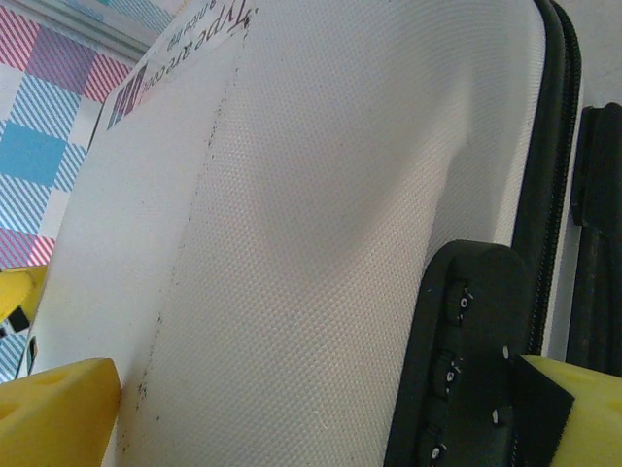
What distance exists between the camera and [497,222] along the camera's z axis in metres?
0.099

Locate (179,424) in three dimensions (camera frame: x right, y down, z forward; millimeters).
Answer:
(-26, 38, 77)

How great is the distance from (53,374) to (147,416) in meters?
0.022

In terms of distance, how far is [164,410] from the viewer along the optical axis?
0.263 feet

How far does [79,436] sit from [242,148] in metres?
0.070

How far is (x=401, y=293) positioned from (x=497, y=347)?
26 millimetres

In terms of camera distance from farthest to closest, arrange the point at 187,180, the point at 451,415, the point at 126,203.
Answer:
the point at 126,203 → the point at 187,180 → the point at 451,415

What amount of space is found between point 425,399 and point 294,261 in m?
0.038

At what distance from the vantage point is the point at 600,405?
67 mm

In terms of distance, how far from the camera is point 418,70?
8.5 centimetres

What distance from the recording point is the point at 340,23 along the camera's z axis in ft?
0.282

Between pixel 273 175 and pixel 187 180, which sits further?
pixel 187 180

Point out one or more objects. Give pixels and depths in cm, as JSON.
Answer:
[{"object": "black combination lock", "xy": [466, 360], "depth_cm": 7.9}, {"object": "shell", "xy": [321, 243], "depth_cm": 7.7}]

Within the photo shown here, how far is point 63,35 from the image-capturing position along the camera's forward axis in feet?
2.179

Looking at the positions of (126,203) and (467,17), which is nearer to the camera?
(467,17)

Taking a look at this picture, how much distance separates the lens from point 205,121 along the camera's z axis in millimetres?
106

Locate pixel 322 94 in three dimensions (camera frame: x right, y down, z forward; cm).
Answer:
(0.3, -3.1, 8.3)

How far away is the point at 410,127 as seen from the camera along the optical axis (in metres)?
0.083
